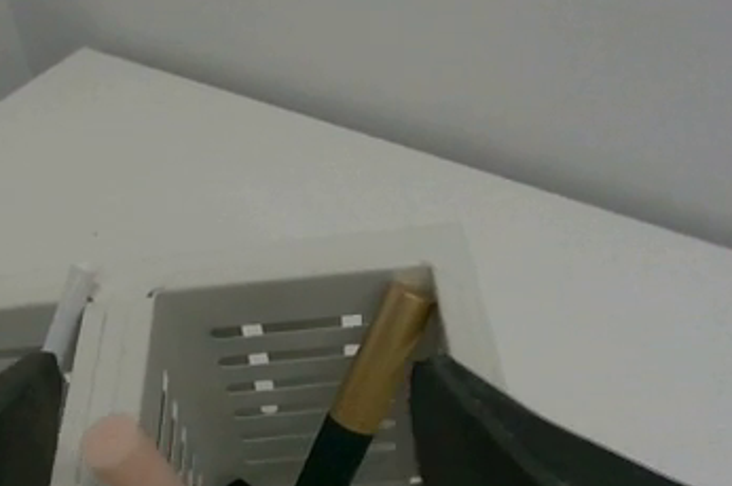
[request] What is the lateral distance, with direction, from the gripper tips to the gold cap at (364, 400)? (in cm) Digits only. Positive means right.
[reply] 3.3
